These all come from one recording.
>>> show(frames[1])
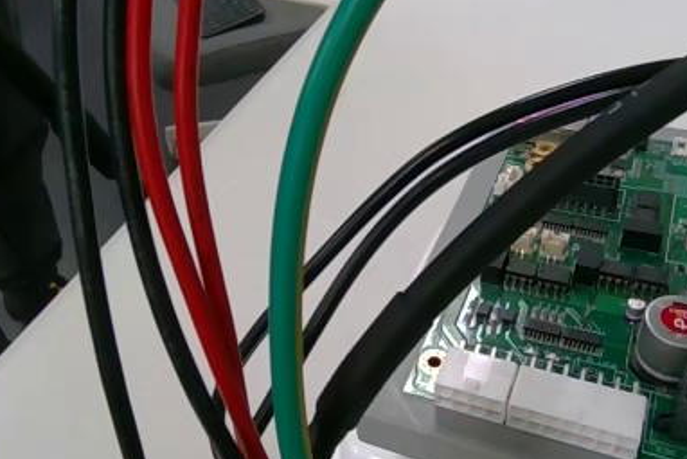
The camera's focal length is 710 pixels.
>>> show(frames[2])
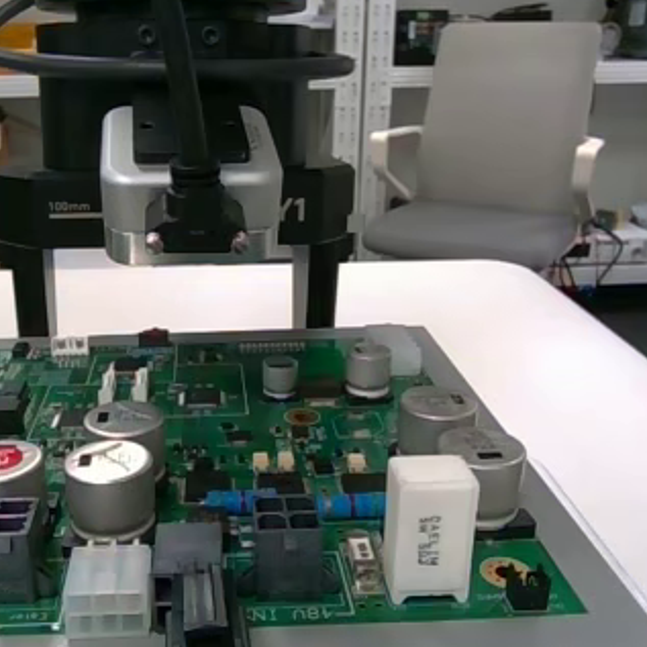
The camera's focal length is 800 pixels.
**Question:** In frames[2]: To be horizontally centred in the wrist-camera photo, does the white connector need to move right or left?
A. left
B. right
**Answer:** B

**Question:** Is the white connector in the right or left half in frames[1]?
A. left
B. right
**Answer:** B

